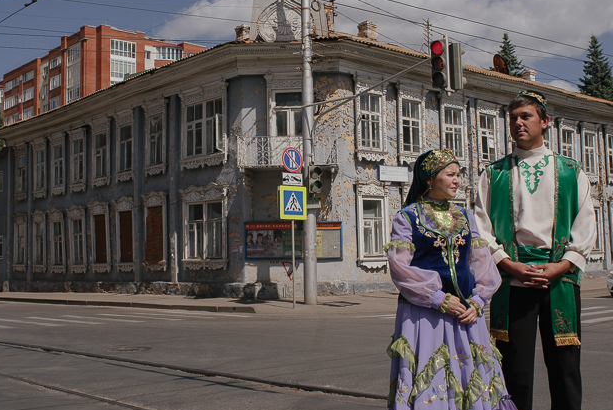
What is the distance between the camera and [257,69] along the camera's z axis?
2387cm

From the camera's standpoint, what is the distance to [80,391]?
24.4 ft

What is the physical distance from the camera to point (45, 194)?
3425cm

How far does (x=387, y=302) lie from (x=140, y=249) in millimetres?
10707

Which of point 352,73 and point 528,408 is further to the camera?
point 352,73

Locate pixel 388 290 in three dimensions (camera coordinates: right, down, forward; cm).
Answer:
(270, 281, 2437)

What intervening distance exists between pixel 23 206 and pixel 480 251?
35.6 m

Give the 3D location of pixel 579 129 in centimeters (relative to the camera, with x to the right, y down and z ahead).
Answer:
(1250, -347, 3376)

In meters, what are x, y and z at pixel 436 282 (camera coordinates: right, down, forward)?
(0.68, 0.40, 3.86)

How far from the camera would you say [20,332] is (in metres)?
14.2

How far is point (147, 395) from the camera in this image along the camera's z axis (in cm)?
712

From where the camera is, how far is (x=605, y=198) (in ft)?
114

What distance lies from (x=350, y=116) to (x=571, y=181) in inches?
789

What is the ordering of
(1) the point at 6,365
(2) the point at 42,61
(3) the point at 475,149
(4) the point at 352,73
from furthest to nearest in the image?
(2) the point at 42,61 → (3) the point at 475,149 → (4) the point at 352,73 → (1) the point at 6,365

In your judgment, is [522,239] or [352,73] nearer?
[522,239]

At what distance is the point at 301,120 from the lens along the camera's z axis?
2337 centimetres

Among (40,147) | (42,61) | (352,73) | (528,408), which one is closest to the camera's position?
(528,408)

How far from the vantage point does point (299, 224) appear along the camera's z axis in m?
23.4

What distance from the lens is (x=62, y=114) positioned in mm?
32535

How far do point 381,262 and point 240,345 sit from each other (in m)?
13.5

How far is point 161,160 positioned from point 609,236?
68.5 ft

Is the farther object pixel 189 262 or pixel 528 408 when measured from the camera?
pixel 189 262

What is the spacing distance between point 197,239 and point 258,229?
3.08 metres
